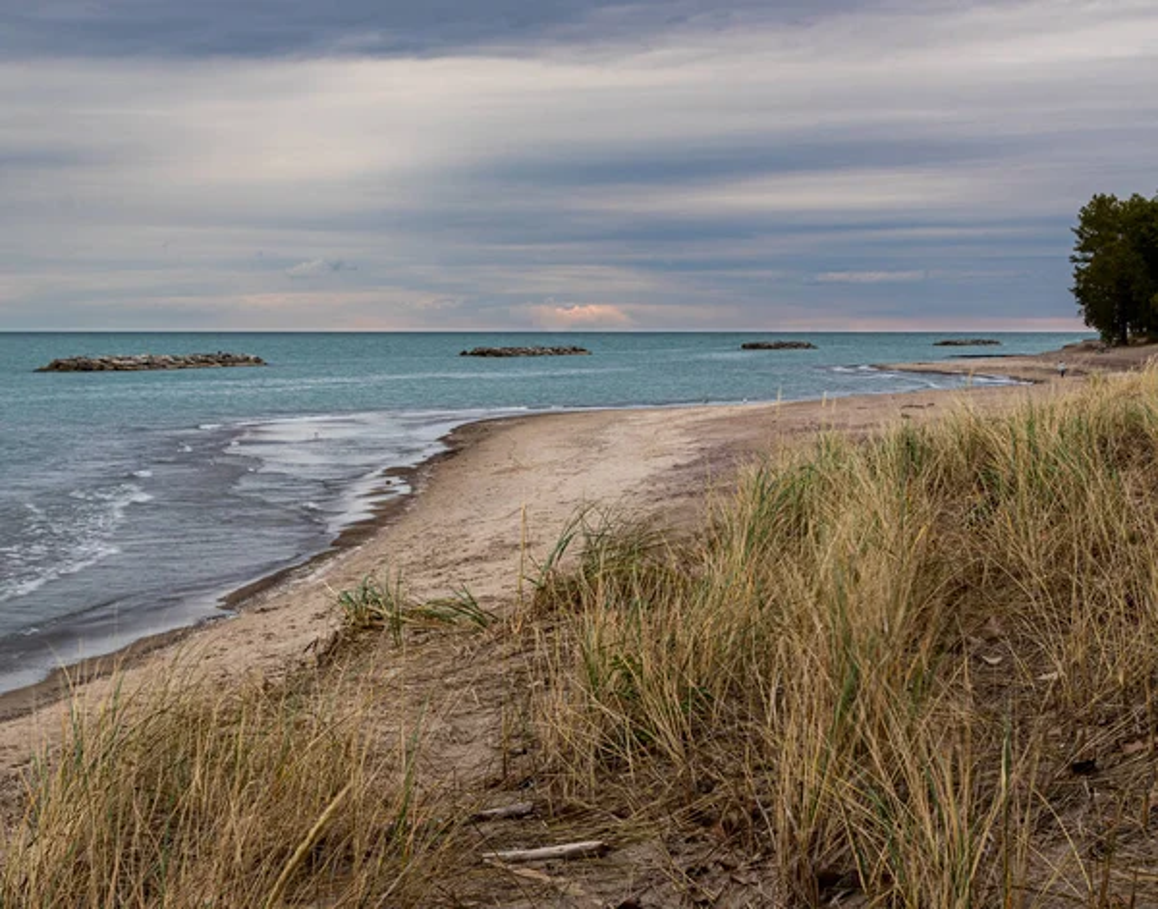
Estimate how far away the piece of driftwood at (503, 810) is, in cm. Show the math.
Edge pixels: (471, 816), (534, 808)
Real span ~ 24.3 cm
Span in pixels = sqrt((534 - 471)**2 + (816 - 808)**2) = 64 px
Focal length ~ 1100 px
Distance from the camera = focal length * real span / span in pixels = 1100 * 24.3 / 64 = 417.7 cm
